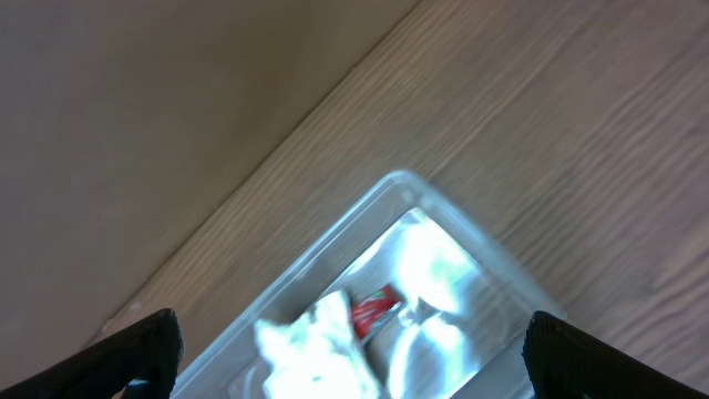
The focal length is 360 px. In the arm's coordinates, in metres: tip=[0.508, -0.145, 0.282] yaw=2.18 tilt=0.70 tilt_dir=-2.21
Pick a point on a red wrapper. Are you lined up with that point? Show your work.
Red wrapper: at (372, 308)
Where the gripper would land if lowered vertically: (424, 296)
Error right in the image ~ -0.049 m
Error up in the image ~ -0.012 m
Image right, in the arm's axes = (cos(yaw), sin(yaw)) = (cos(2.18), sin(2.18)) = (-0.572, 0.820)
Image up, in the arm's axes = (-sin(yaw), cos(yaw)) = (-0.820, -0.572)
Move = error right * image right + error up * image up = -0.049 * (-0.572, 0.820) + (-0.012) * (-0.820, -0.572) = (0.038, -0.033) m
Target = tip + move = (0.508, -0.145) + (0.038, -0.033) = (0.546, -0.178) m
Distance to move = sqrt(0.038**2 + (-0.033)**2) = 0.050 m
Lined up (within 0.02 m)? 0.050 >= 0.02, so no
